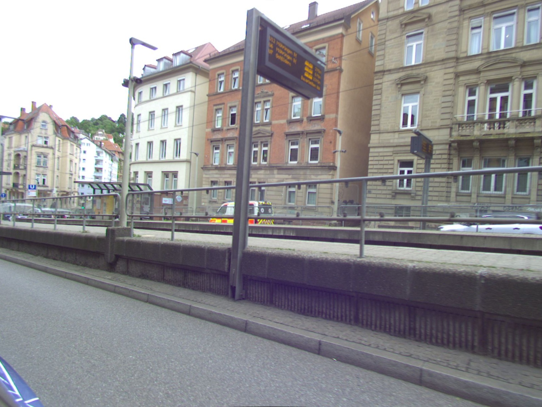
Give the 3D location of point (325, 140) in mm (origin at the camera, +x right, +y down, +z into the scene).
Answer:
(4070, -4566, 25310)

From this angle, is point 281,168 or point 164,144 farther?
point 164,144

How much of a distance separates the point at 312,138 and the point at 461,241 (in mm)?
17259

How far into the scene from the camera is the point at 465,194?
64.3 feet

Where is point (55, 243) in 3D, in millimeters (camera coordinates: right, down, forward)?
(-5521, 1000, 8666)

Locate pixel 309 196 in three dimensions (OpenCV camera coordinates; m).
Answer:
(3.00, -0.55, 26.46)

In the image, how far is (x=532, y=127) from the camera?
17653 mm

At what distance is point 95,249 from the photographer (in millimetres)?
7296

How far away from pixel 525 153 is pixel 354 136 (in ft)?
39.4

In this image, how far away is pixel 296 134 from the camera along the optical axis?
26804mm

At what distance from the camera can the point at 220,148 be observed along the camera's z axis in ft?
115

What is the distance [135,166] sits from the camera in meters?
41.9

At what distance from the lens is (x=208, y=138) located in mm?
33373

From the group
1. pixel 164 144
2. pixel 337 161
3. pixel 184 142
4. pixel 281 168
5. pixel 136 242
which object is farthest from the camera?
pixel 164 144

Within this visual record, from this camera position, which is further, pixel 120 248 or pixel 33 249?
pixel 33 249

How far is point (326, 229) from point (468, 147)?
12.3m

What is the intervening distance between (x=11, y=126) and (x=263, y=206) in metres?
72.7

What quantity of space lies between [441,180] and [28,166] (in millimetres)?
72617

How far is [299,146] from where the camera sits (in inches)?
1052

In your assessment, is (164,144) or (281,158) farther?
(164,144)

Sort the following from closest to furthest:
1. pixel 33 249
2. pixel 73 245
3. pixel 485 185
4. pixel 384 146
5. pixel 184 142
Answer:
pixel 73 245
pixel 33 249
pixel 485 185
pixel 384 146
pixel 184 142

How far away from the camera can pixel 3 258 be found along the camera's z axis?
9907mm

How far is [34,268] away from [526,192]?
22.0 meters
